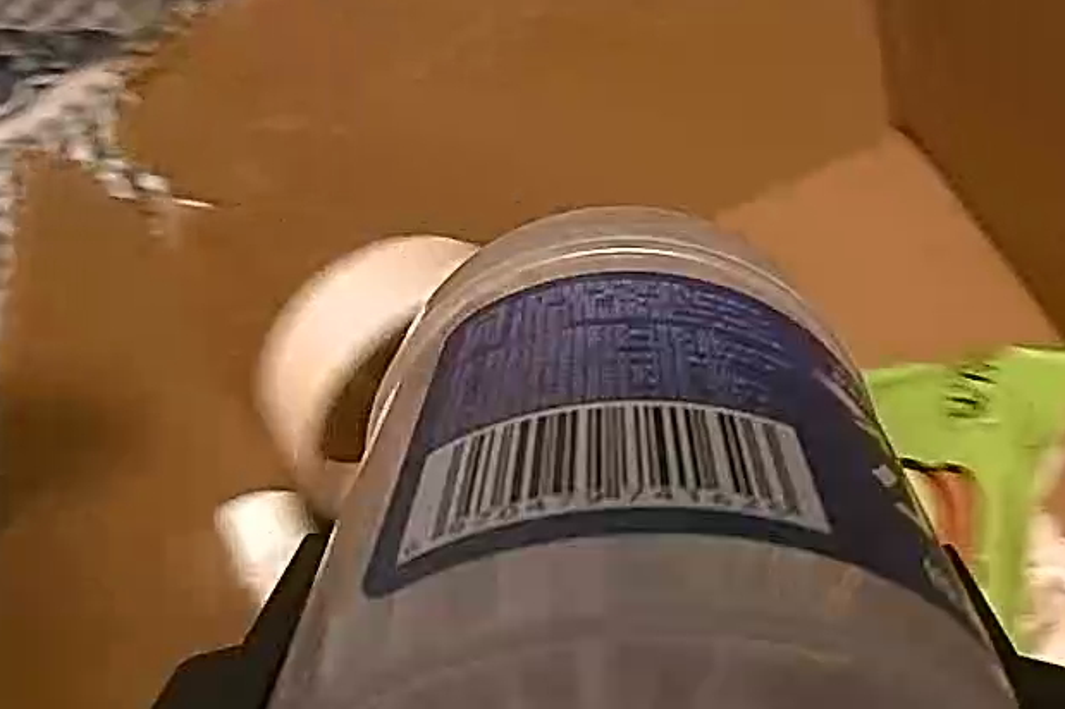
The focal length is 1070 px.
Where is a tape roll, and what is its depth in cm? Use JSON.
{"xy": [331, 345], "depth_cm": 26.3}
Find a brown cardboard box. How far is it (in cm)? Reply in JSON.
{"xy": [998, 80], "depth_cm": 27.3}
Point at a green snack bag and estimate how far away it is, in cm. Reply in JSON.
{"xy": [979, 431], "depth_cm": 22.3}
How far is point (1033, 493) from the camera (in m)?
0.22
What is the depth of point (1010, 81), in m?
0.27
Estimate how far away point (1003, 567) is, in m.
0.20
